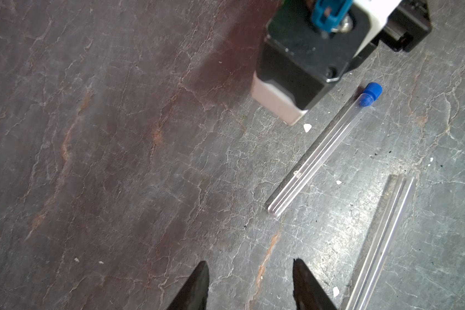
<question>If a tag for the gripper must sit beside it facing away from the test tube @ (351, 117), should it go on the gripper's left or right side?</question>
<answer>Left</answer>
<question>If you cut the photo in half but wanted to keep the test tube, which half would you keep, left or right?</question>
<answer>Right</answer>
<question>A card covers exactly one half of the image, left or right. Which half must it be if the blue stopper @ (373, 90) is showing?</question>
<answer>Left</answer>
